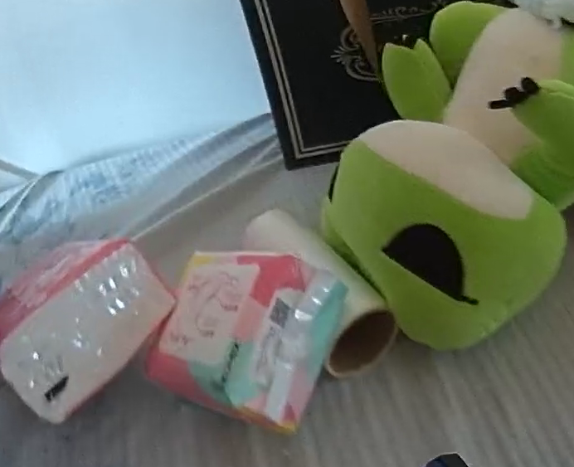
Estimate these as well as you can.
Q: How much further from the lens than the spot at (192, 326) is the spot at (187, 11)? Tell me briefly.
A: The depth of the spot at (187, 11) exceeds that of the spot at (192, 326) by 0.226 m.
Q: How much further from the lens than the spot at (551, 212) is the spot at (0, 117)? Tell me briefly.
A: The depth of the spot at (0, 117) exceeds that of the spot at (551, 212) by 0.279 m.
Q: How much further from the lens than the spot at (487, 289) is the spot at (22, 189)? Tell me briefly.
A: The depth of the spot at (22, 189) exceeds that of the spot at (487, 289) by 0.295 m.
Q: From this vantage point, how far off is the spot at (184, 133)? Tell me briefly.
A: Seen from the camera, the spot at (184, 133) lies at a depth of 0.530 m.
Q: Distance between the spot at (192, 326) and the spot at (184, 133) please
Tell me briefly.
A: Going straight from the spot at (192, 326) to the spot at (184, 133) covers 0.344 m.
